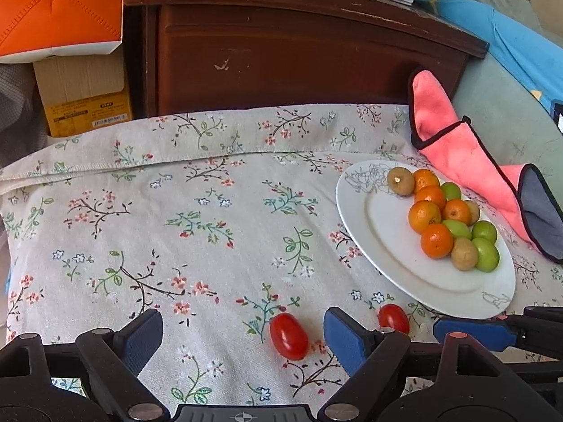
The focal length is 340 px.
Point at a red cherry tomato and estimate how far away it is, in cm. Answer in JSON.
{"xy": [290, 339], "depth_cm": 18.9}
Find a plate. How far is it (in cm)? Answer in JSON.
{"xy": [375, 216], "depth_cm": 28.9}
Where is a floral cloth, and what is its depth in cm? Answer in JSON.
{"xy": [208, 220], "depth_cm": 26.4}
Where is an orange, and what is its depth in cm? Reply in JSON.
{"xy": [437, 240], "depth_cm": 24.8}
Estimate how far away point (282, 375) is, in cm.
18.9
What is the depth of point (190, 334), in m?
0.201
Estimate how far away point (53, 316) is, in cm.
19.1
